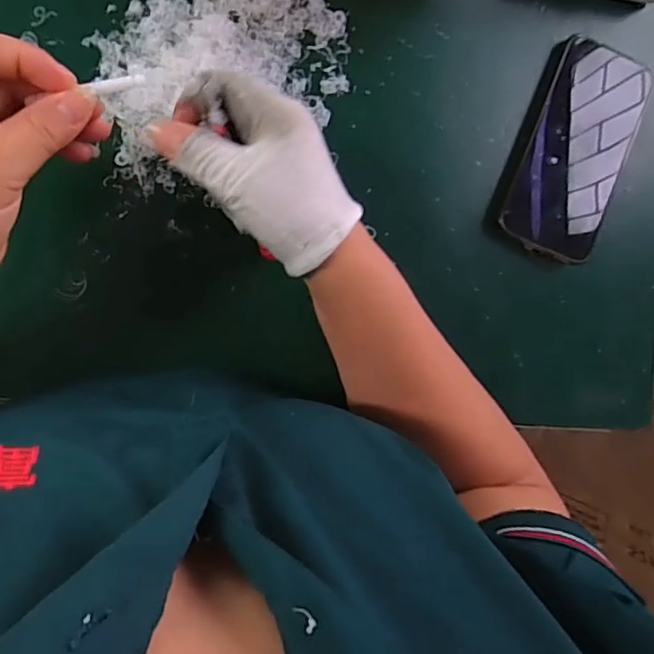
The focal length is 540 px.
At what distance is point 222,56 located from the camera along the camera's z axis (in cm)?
33.8

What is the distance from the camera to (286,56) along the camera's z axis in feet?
1.178

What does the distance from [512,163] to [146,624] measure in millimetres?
378

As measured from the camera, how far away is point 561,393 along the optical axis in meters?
0.445

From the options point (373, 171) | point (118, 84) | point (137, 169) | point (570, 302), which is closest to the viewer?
point (118, 84)

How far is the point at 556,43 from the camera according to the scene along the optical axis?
421mm

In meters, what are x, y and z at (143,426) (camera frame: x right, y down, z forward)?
(-0.083, 0.044, 0.240)

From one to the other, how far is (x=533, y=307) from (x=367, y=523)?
272 millimetres

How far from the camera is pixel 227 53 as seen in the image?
1.112 ft

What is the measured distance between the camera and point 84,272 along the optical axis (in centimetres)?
34.0

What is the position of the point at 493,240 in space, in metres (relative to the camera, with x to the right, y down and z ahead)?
(0.120, -0.066, 0.420)

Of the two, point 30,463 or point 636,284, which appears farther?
point 636,284

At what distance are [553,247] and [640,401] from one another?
0.144m

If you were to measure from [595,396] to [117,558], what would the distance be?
1.302 feet

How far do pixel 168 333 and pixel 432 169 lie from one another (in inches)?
8.83

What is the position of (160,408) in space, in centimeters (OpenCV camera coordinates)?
(-8.4, 4.0, 26.5)

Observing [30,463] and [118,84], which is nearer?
[30,463]

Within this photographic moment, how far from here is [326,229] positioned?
0.281 metres

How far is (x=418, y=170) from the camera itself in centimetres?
40.3

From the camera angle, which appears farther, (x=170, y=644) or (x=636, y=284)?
(x=636, y=284)

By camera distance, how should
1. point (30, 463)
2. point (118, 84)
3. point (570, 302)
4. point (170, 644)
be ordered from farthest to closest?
point (570, 302), point (118, 84), point (30, 463), point (170, 644)

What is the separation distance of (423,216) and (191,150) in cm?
19.5

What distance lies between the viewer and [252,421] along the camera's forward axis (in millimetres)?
252
